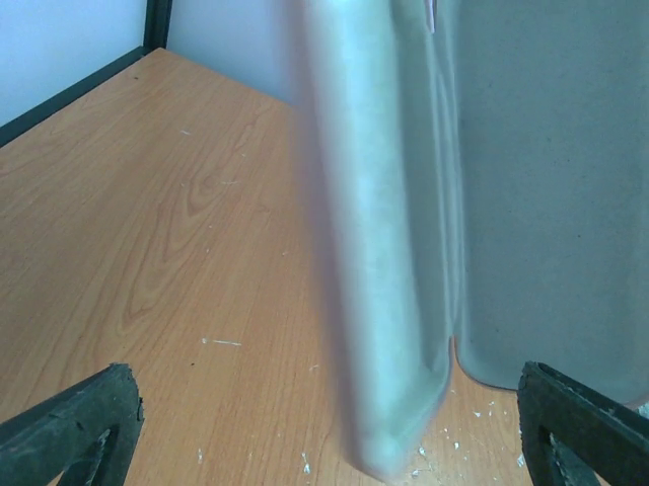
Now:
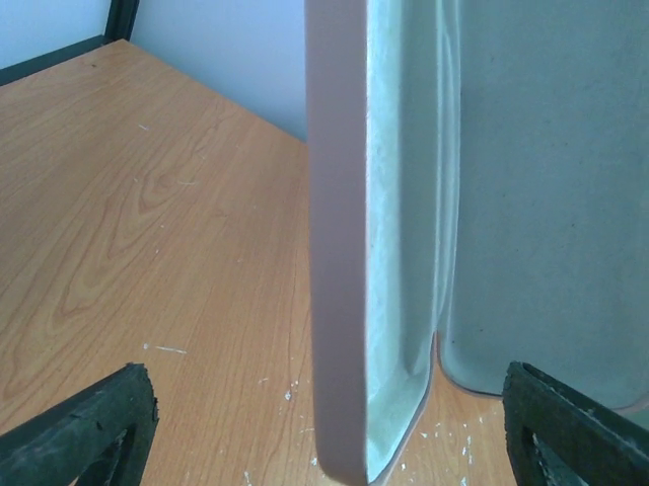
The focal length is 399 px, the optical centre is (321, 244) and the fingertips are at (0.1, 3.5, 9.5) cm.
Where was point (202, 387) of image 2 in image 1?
[257, 376]
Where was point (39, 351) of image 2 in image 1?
[113, 350]
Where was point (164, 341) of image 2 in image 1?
[220, 335]
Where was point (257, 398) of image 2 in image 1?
[309, 384]
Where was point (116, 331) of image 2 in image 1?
[177, 328]
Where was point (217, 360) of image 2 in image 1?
[270, 350]
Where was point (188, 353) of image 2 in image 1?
[242, 345]
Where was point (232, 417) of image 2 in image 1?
[287, 403]
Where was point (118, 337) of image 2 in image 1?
[179, 334]
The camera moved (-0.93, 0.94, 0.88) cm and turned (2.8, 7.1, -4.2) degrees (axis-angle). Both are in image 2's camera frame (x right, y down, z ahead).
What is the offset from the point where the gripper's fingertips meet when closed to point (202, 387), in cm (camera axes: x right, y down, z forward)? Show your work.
In image 1: (257, 376)
Lens distortion: small
With the camera's turn undone = (257, 376) rotated by (-2.8, -7.1, 4.2) degrees = (193, 395)
Parallax in x = 193 - 202 = -9 px, too small to triangulate
Depth by eye ≈ 30.8 cm
Right of the camera ≈ -9.3 cm
Down from the camera ≈ 11.2 cm
From the fingertips = (right, down, depth) - fingertips = (-9.3, 11.2, 30.8) - (0.1, 3.5, 9.5) = (-9.4, 7.7, 21.3) cm
Between the fingers? no
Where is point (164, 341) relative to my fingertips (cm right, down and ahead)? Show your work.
In image 1: (220, 335)
Lens distortion: small
With the camera's turn undone = (220, 335) rotated by (-2.8, -7.1, 4.2) degrees = (156, 350)
Parallax in y = 350 - 341 = 9 px, too small to triangulate
Depth by eye ≈ 31.8 cm
Right of the camera = (x - centre x) * depth / focal length = (164 - 321) * 31.8 / 399 = -12.5 cm
Down from the camera = (y - centre y) * depth / focal length = (341 - 244) * 31.8 / 399 = 7.7 cm
From the fingertips = (right, down, depth) - fingertips = (-12.5, 7.7, 31.8) - (0.1, 3.5, 9.5) = (-12.6, 4.2, 22.3) cm
Between the fingers? no
